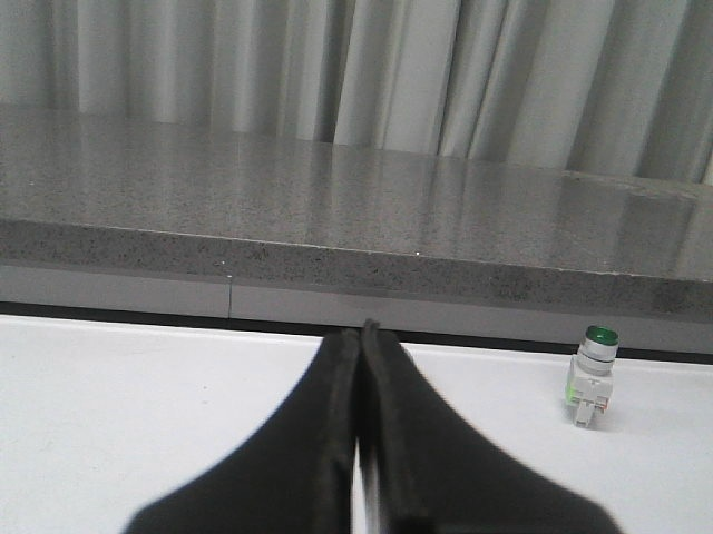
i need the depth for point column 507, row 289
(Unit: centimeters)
Maybe 53.9 centimeters.
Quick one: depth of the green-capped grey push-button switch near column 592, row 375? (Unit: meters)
Looks like 0.443 meters.
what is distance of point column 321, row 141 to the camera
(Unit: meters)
Approximately 1.107 meters.
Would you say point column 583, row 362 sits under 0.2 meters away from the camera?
no
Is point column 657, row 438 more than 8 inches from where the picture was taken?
yes
